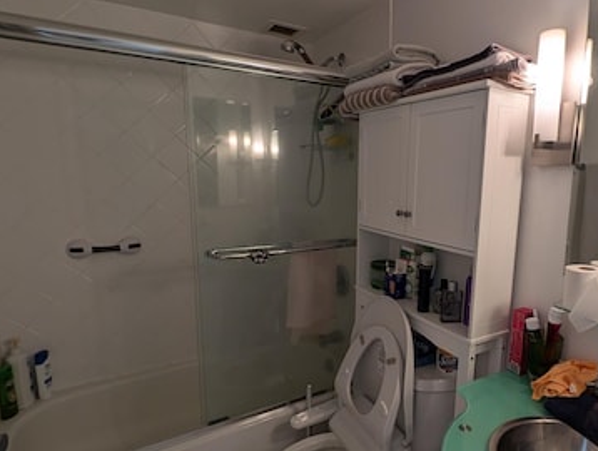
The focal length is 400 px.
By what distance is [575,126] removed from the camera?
1.04 metres

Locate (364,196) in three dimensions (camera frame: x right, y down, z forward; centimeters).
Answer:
(30, -12, 169)

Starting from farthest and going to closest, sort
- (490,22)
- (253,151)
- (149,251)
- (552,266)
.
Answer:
(149,251) → (253,151) → (490,22) → (552,266)

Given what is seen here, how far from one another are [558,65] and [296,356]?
5.47 feet

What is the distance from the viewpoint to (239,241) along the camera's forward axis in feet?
6.22

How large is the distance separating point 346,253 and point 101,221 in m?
1.26

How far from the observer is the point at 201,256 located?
185 centimetres

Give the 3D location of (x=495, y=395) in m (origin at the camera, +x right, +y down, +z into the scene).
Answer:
(0.59, 0.51, 1.09)

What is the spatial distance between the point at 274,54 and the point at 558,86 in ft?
5.72

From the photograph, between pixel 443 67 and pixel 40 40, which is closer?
pixel 443 67

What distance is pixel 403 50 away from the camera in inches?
58.1

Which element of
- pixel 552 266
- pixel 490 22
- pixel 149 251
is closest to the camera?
pixel 552 266

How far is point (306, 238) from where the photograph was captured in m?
2.00

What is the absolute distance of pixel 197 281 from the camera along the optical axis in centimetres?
186

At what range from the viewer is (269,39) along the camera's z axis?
2411 millimetres

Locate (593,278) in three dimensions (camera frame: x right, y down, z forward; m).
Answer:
(0.82, 0.15, 0.97)

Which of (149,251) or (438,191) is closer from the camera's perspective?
(438,191)

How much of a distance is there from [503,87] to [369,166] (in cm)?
63

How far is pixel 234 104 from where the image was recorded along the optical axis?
1839mm

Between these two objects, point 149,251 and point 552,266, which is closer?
point 552,266

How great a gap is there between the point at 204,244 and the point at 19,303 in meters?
0.98

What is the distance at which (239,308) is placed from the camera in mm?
1937

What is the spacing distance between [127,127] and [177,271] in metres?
0.80
